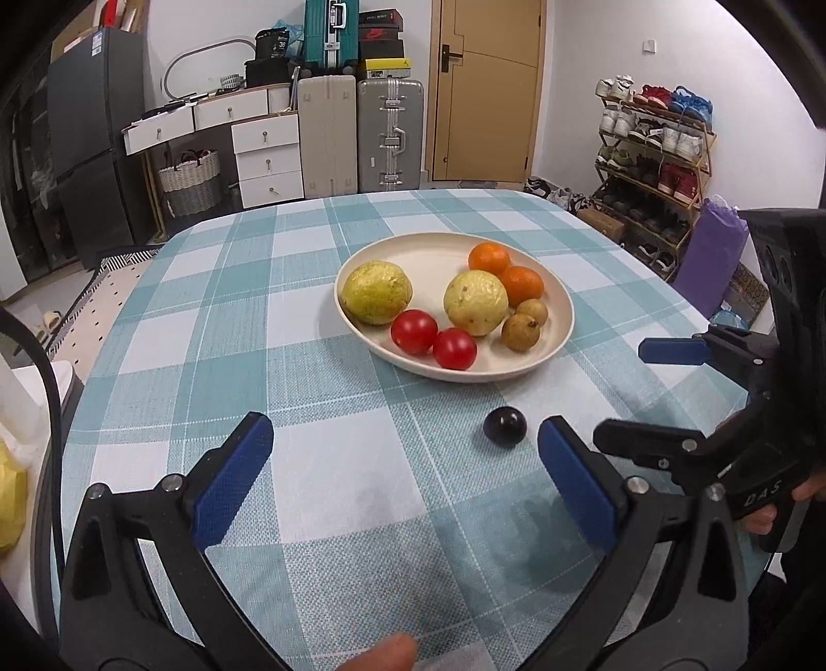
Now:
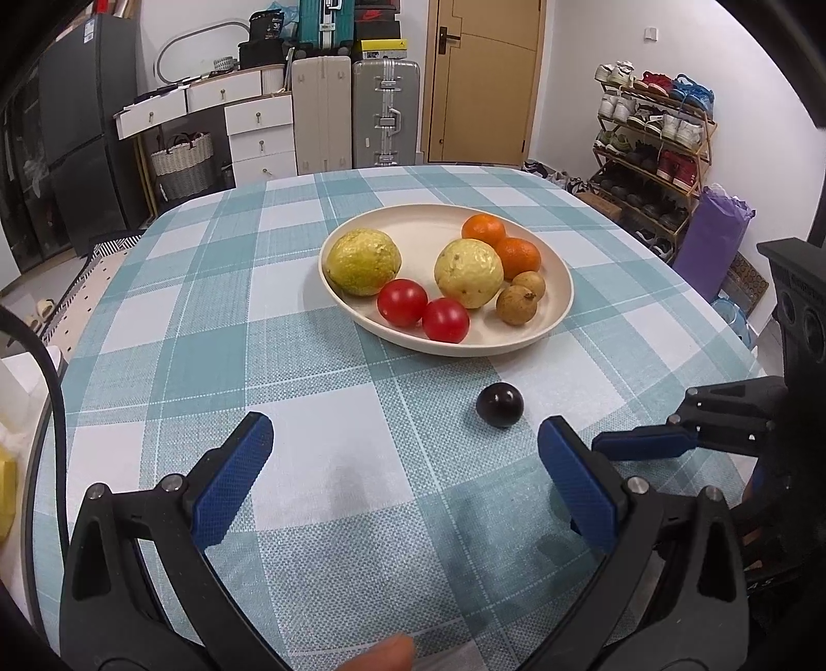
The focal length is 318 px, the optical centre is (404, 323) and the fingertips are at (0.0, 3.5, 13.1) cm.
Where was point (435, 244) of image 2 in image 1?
[443, 274]
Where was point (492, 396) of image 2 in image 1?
[498, 418]
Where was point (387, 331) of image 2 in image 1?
[400, 359]
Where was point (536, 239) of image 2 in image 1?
[538, 265]
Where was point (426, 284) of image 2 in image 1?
[436, 314]
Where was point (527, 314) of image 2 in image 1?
[530, 340]
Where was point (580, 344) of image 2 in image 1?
[581, 367]
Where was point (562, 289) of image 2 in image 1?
[564, 314]
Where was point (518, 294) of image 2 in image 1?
[522, 323]
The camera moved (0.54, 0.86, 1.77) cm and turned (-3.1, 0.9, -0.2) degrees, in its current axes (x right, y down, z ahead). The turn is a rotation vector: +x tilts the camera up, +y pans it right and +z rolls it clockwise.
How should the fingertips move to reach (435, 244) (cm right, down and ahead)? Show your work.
In image 1: (443, 274)
Lens distortion: too large to triangulate
Depth by eye: about 33.1 cm
Right of the camera: about 3.3 cm
Down from the camera: about -8.5 cm
From the fingertips = (right, down, depth) - fingertips = (3.3, -8.5, 33.1) - (0.0, 3.5, 13.1) = (3.3, -12.0, 20.0) cm
Is that point where the fingertips would close? no
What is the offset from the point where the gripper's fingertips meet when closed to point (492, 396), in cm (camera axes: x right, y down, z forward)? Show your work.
In image 1: (498, 418)
Lens distortion: small
With the camera's turn undone = (498, 418) rotated by (3.1, -0.9, 0.2) degrees = (491, 399)
Disparity in y = 399 - 396 = 3 px, too small to triangulate
Depth by eye: about 18.6 cm
Right of the camera: about 5.4 cm
Down from the camera: about 4.4 cm
From the fingertips = (right, down, depth) - fingertips = (5.4, 4.4, 18.6) - (0.0, 3.5, 13.1) = (5.4, 0.9, 5.5) cm
Is that point where the fingertips would close? no
